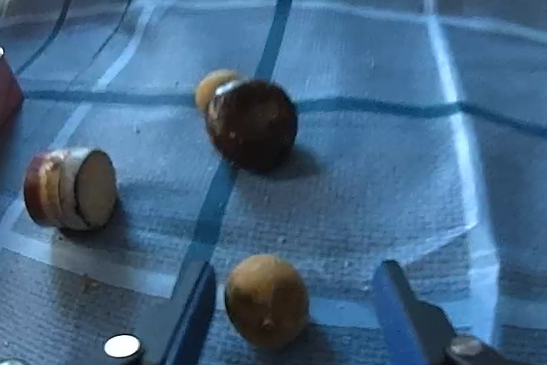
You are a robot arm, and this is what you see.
Tell me if the brown round fruit at <265, 294> would slide into a 0.057 m opening without touching the sides.
(A) Yes
(B) No
Answer: (A) Yes
